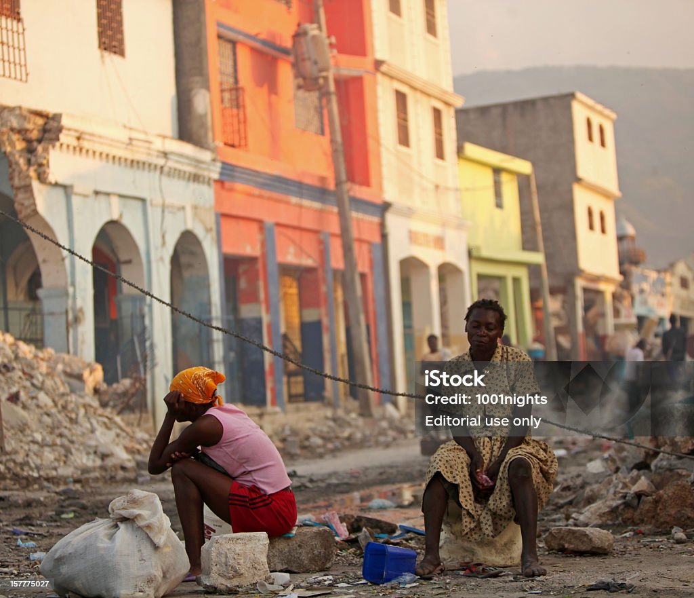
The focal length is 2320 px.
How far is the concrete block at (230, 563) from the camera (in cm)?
1128.9
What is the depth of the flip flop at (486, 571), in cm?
1210.9
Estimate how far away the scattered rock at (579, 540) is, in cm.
1339.1
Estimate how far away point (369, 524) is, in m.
15.766
